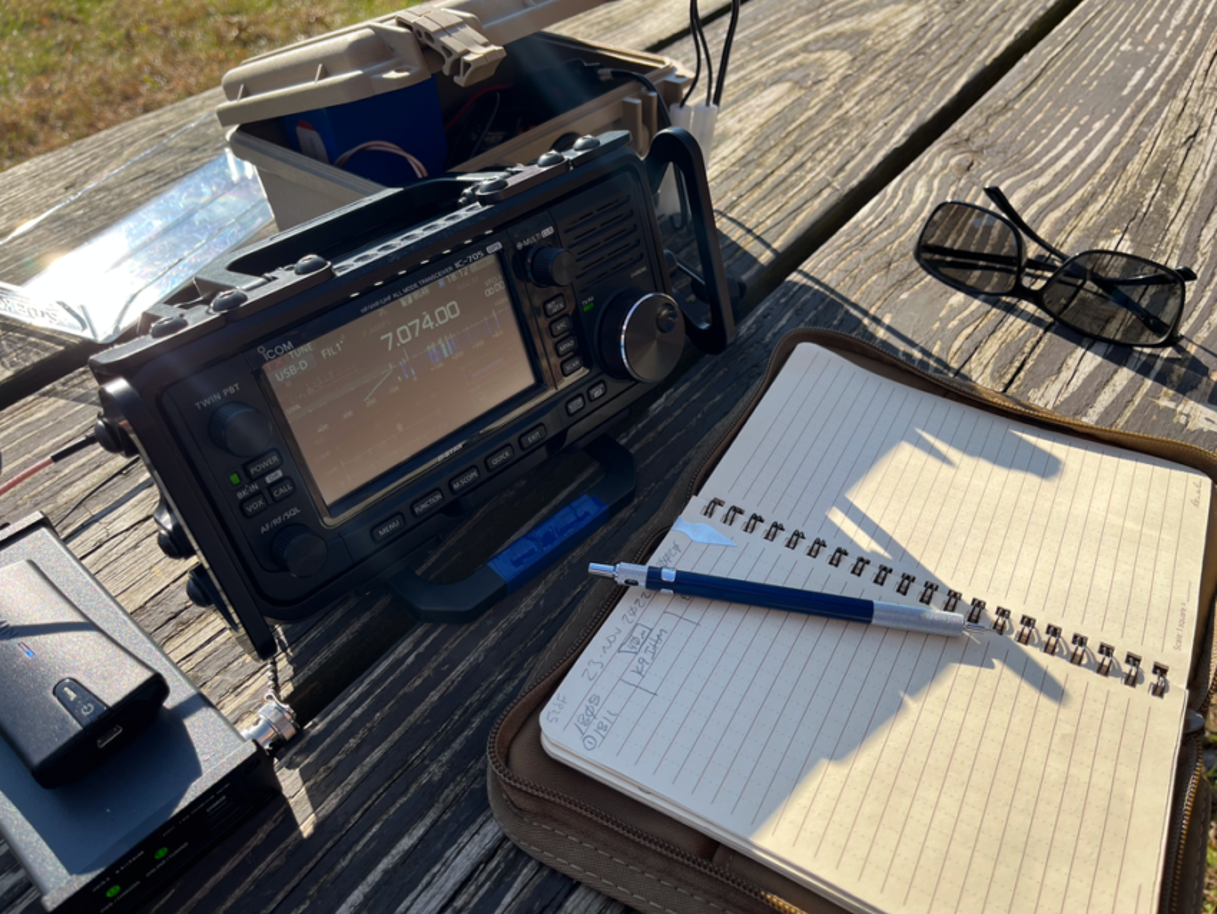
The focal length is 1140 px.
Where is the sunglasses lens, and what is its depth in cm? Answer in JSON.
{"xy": [1116, 298], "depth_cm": 49.6}
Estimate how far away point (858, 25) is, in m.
0.72
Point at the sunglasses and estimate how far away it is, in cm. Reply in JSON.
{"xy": [1068, 285], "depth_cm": 50.3}
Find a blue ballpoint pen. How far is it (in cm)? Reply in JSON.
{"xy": [788, 598], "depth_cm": 37.1}
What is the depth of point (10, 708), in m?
0.33
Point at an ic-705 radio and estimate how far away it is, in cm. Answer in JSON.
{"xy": [405, 377], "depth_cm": 38.1}
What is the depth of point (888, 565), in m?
0.39
